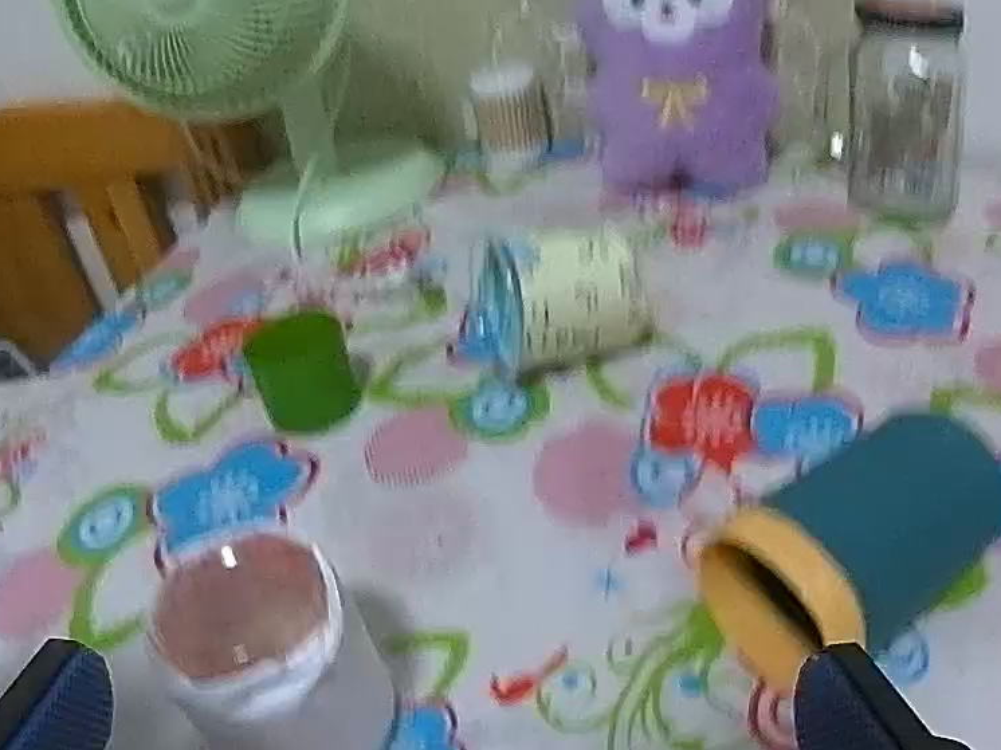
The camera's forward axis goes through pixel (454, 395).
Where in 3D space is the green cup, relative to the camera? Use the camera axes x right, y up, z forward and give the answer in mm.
(-80, 30, 427)
